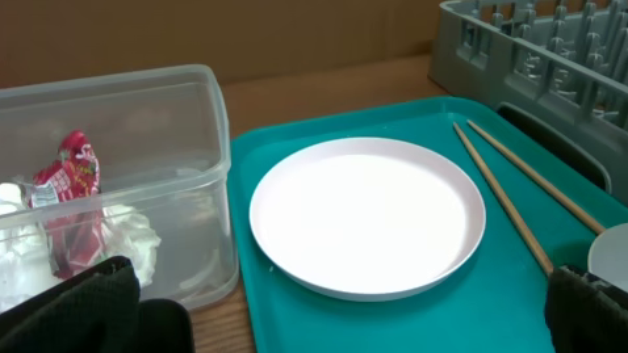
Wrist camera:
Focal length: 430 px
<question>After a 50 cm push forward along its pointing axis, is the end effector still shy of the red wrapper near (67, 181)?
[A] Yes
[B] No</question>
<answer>B</answer>
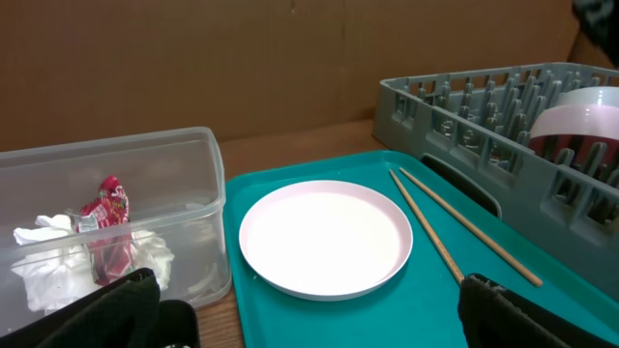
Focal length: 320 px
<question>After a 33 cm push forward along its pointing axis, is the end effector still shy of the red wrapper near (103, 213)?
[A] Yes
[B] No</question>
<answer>B</answer>
